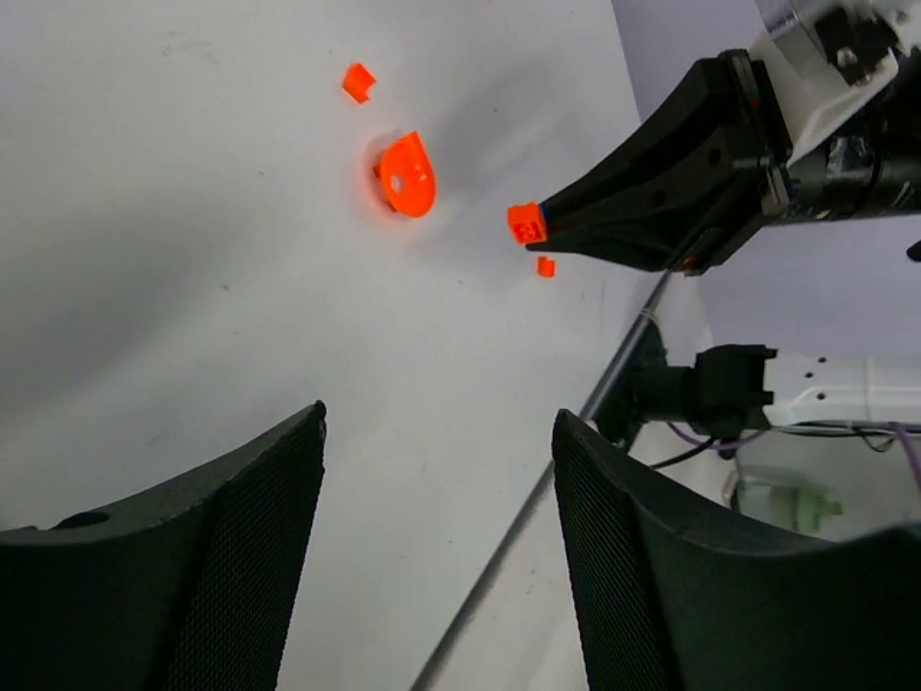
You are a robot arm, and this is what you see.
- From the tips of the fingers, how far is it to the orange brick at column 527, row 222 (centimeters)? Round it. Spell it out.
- Seventeen centimetres.
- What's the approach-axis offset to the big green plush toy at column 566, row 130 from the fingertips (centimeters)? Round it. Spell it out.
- Not in frame.
